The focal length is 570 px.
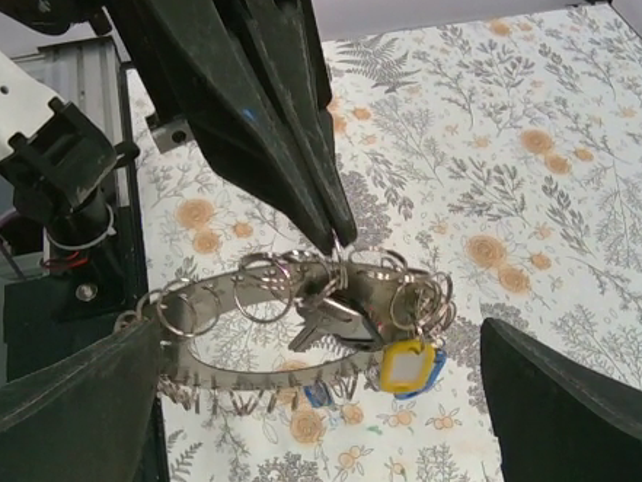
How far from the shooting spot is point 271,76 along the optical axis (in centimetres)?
18.3

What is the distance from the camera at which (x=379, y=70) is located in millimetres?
750

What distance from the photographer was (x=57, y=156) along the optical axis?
0.461 metres

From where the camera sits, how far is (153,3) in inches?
6.85

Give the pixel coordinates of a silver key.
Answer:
(342, 326)

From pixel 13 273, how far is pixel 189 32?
1.537 ft

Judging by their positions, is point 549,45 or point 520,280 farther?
point 549,45

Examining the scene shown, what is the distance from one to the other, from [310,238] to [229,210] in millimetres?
429

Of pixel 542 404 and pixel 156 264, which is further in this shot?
pixel 156 264

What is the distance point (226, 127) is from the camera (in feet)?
0.665

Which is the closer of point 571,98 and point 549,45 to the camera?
point 571,98

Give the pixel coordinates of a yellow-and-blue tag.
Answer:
(408,364)

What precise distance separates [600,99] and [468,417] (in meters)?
0.471

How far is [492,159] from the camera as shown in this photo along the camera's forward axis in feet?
2.161

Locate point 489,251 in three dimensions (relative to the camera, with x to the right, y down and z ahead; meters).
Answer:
(0.172, 0.011, 0.582)

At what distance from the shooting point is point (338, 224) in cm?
18.5

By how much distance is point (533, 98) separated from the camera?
2.377 feet

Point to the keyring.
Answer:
(251, 315)

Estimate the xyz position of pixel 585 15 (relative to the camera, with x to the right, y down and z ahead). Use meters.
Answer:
(0.387, -0.330, 0.837)

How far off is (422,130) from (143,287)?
0.367 meters
